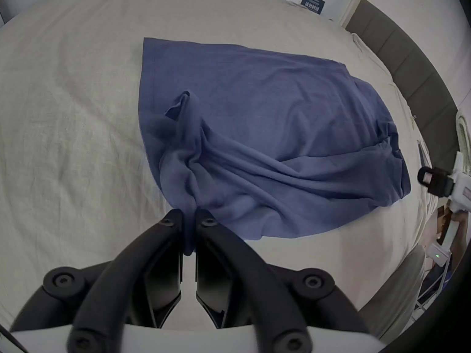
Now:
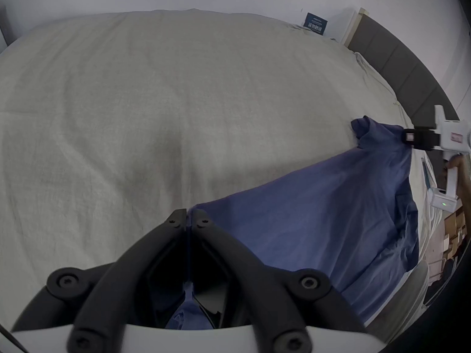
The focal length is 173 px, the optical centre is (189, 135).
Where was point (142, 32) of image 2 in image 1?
[137, 0]
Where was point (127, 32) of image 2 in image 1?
[122, 1]
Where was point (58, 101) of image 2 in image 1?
[53, 56]
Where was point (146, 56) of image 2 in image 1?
[138, 17]
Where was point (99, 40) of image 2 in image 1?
[95, 7]
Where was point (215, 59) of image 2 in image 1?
[205, 20]
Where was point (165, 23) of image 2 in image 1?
out of view
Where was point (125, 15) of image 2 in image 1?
out of view
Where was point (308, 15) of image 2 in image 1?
out of view
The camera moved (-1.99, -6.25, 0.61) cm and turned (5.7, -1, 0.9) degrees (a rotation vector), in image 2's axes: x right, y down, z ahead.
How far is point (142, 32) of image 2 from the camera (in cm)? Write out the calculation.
In image 1: (137, 0)
Lens distortion: too large to triangulate
Depth ≈ 45.2 cm
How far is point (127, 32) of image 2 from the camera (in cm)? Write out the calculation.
In image 1: (122, 1)
Lens distortion: too large to triangulate
Depth ≈ 44.8 cm
